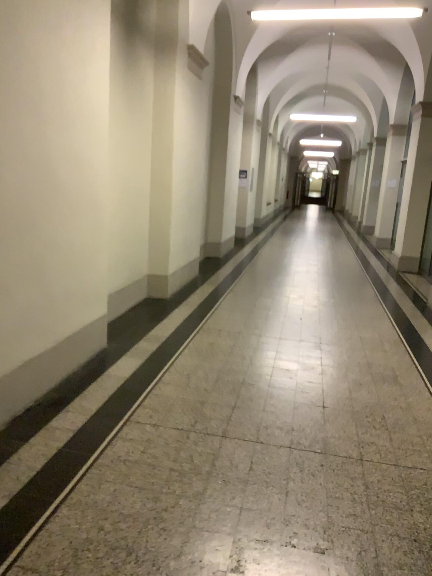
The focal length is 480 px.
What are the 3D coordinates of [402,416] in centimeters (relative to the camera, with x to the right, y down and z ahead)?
(128, 92, 328)

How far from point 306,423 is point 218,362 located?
44.2 inches

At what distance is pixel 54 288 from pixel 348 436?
2.14 meters

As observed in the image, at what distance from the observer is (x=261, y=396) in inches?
137

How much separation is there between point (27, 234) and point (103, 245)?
1375 millimetres

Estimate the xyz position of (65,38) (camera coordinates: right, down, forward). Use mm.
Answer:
(-957, -1554, 3072)

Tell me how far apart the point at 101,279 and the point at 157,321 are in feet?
3.47

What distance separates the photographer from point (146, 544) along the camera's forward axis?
2.00 metres

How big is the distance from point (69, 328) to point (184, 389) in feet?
3.14

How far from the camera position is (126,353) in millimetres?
4164

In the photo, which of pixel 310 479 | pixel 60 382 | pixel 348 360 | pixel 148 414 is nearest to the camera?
pixel 310 479

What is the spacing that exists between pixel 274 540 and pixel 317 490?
451 mm

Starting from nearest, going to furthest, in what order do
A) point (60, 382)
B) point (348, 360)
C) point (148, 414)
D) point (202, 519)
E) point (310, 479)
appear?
point (202, 519)
point (310, 479)
point (148, 414)
point (60, 382)
point (348, 360)

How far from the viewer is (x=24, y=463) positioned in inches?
97.9

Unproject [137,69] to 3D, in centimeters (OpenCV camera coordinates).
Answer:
(-78, -212, 481)

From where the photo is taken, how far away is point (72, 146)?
3.31m

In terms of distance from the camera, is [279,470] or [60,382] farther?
[60,382]

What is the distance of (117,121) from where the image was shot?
461 cm

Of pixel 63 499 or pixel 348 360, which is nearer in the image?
pixel 63 499

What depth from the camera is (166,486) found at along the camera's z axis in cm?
239

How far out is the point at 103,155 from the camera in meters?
3.92

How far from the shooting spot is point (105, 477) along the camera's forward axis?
2.43 metres
